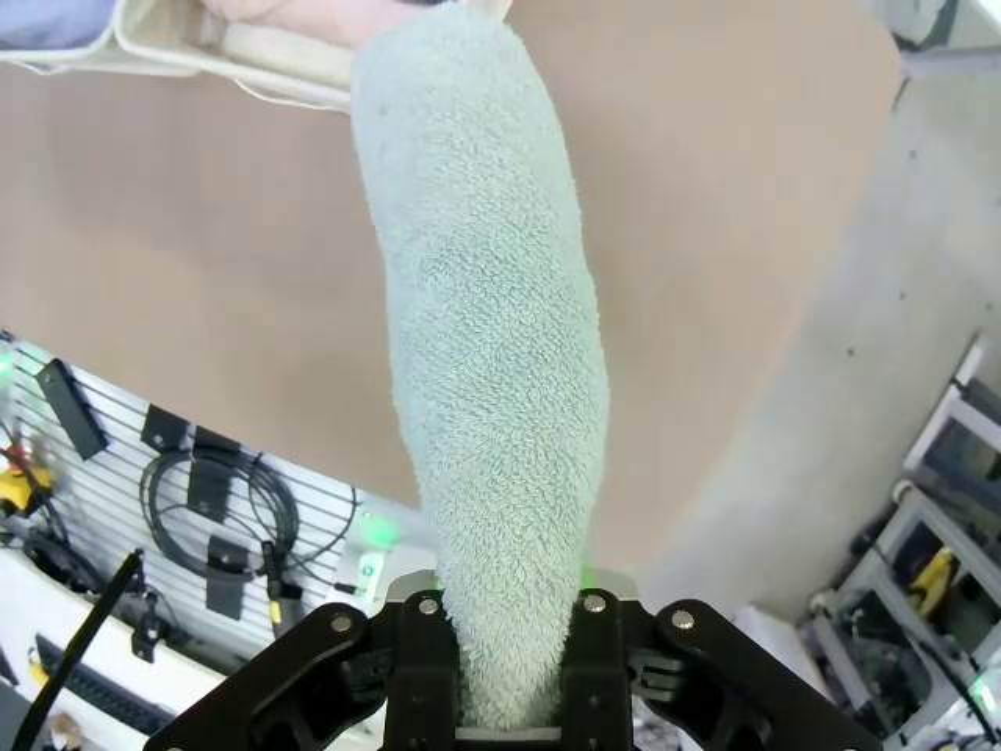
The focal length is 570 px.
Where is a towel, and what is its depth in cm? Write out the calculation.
Pixel: (491, 305)
Endpoints: (393, 380), (602, 349)
Span in pixels = √((602 − 393)² + (380 − 349)²) = 211 px
True span ≈ 4.9 cm
Depth = focal length × true span / span in pixels = 570 × 4.9 / 211 = 13.2 cm
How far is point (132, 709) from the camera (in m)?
0.795
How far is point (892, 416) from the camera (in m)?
1.507
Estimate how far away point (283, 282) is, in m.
0.442
